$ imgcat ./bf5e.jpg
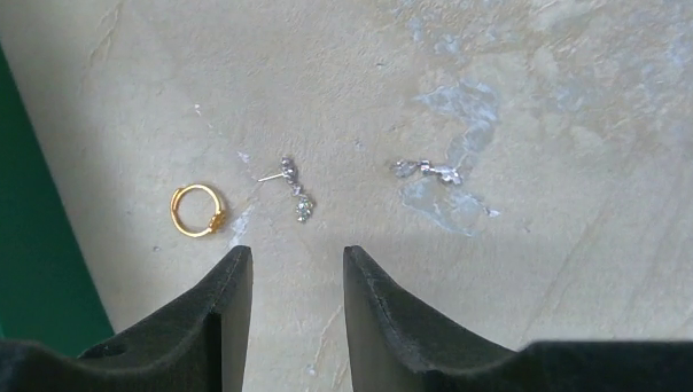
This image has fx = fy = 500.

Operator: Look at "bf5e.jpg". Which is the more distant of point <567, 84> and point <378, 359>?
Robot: I think point <567, 84>.
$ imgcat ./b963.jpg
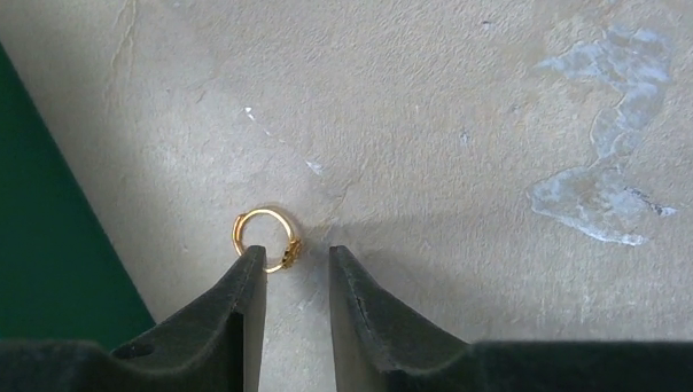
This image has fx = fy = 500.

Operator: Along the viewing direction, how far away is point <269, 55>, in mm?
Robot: Approximately 154 mm.
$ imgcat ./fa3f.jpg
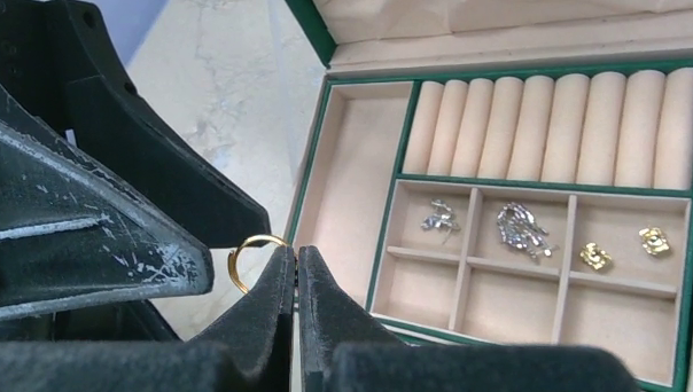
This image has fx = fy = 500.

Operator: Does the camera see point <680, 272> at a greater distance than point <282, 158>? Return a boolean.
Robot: False
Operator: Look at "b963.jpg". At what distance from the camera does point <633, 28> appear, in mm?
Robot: 139 mm from the camera.
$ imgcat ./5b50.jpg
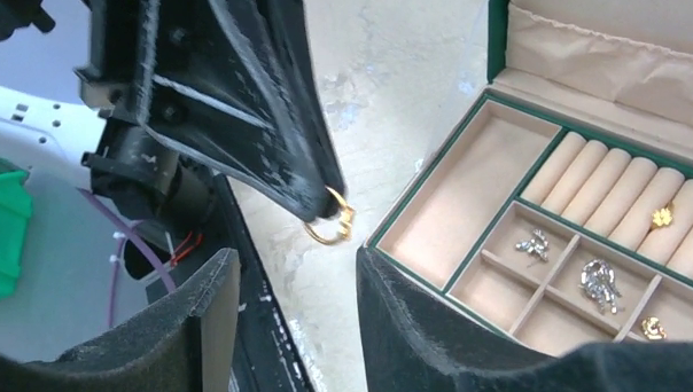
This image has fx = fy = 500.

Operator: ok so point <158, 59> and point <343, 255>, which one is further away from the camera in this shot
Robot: Point <343, 255> is further.
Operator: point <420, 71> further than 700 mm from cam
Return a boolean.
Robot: False
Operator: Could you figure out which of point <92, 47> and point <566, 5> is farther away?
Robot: My answer is point <566, 5>.
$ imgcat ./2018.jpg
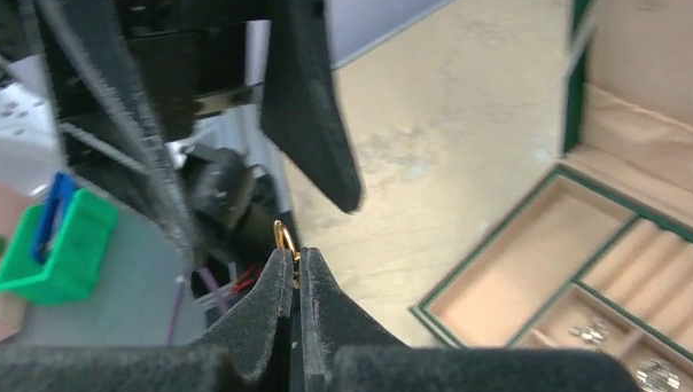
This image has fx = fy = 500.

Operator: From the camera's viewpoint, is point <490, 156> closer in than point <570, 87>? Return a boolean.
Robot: False
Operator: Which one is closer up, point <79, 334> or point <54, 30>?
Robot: It's point <54, 30>.
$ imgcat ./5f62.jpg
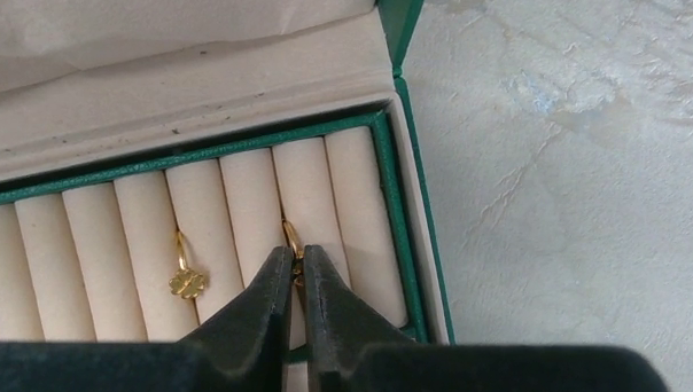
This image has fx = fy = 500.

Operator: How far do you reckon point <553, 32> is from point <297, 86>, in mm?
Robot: ~123 mm
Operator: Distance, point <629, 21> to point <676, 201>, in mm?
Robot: Approximately 76 mm.
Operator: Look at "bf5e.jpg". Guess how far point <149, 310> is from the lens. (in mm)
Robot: Roughly 199 mm.
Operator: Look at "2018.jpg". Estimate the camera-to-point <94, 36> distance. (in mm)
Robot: That's 150 mm.
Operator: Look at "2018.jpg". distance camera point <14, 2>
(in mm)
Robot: Estimated at 241 mm.
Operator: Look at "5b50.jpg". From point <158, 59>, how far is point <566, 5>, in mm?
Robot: That's roughly 277 mm.
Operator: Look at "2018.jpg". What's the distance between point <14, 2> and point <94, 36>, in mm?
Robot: Looks like 138 mm.
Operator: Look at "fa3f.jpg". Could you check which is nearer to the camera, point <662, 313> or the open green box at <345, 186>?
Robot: Point <662, 313> sits closer.
